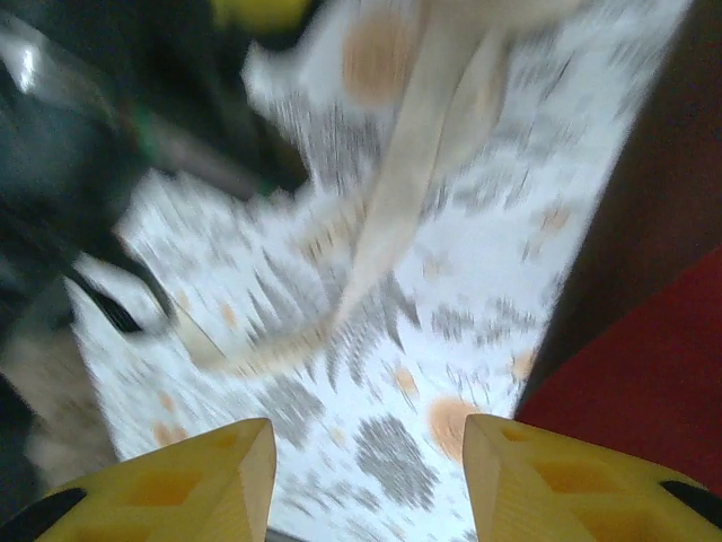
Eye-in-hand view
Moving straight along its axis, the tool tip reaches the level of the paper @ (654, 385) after 68 mm.
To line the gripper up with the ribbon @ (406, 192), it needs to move 21 mm to the right.
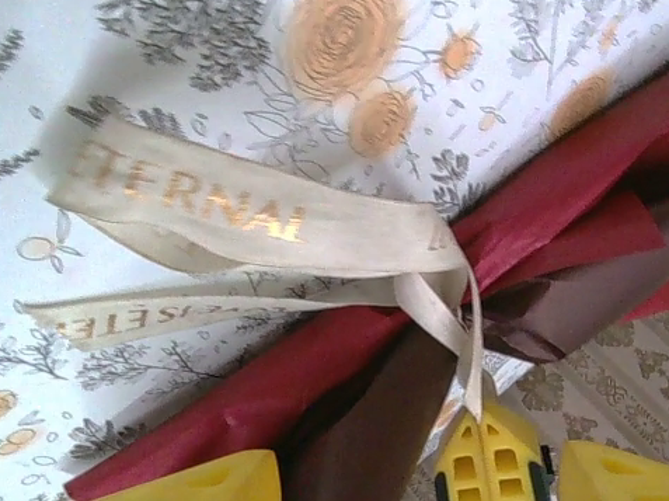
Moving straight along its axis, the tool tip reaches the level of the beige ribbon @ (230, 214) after 53 mm.
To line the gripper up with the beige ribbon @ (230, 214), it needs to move 43 mm to the left.
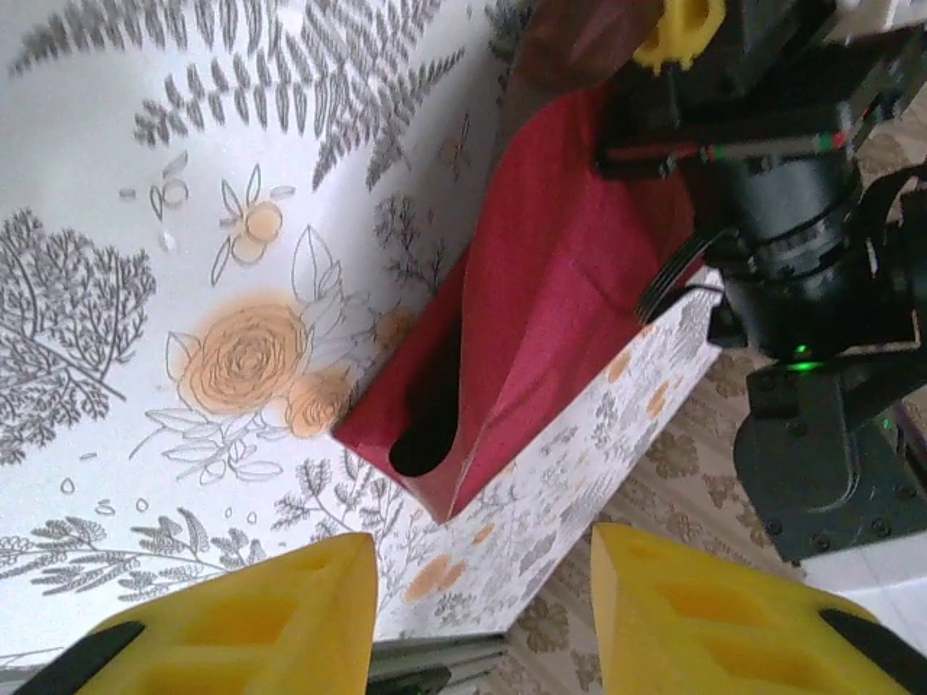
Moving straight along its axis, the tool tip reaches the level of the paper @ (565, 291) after 163 mm.
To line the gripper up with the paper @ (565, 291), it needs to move 40 mm to the right.
